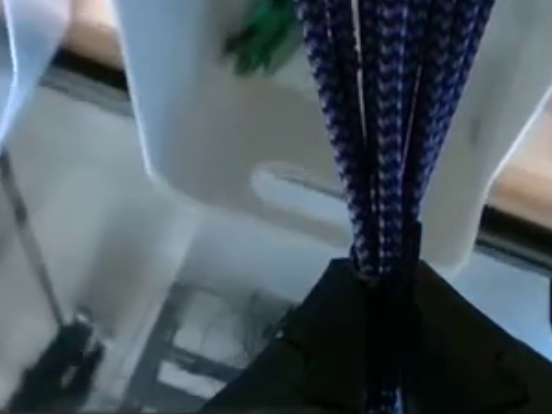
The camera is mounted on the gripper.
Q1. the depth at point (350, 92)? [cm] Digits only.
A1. 8.7

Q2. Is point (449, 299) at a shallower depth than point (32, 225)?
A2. yes

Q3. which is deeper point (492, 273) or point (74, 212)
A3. point (74, 212)

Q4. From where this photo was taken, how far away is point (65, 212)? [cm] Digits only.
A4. 270.4

